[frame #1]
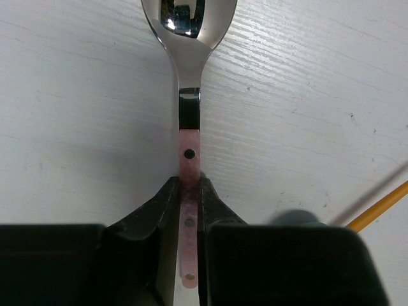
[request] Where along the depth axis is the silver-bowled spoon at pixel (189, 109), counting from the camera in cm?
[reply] 13.0 cm.
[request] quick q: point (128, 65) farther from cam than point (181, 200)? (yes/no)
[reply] No.
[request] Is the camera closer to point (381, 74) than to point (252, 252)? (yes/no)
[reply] No.
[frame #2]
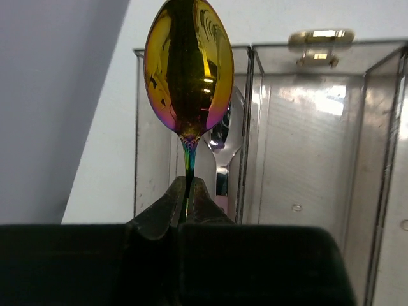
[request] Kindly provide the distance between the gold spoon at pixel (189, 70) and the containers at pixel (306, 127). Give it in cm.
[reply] 12.9 cm.
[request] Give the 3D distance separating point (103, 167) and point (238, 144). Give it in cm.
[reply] 14.5 cm.
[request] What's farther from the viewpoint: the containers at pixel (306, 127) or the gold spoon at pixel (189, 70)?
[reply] The containers.
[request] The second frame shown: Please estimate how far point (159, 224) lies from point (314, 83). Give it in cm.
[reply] 17.5 cm.
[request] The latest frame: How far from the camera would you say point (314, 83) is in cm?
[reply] 19.6 cm.
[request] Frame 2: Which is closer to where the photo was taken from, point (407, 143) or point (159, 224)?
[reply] Point (159, 224).
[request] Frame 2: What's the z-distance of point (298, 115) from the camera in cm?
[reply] 20.1 cm.
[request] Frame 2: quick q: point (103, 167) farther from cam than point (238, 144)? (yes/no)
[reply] Yes.
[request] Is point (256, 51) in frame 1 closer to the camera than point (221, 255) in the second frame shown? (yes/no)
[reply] No.
